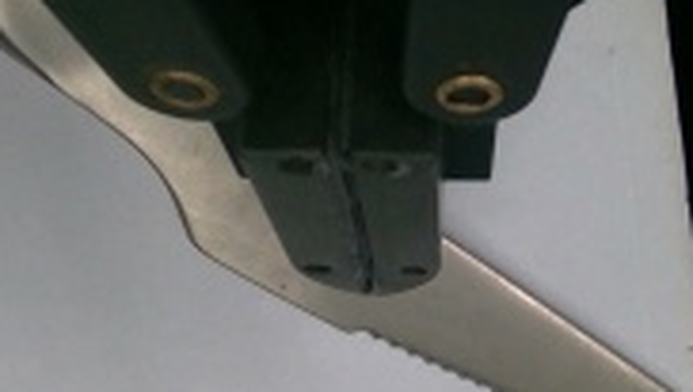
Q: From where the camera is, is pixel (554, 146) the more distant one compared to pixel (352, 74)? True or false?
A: True
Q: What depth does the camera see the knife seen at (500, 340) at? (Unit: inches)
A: 4.2 inches
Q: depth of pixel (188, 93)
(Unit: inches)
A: 2.9 inches
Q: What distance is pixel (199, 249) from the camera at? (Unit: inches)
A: 4.3 inches
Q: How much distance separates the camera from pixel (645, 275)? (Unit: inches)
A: 4.8 inches
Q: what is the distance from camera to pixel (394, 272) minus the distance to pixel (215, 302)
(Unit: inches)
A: -1.0 inches
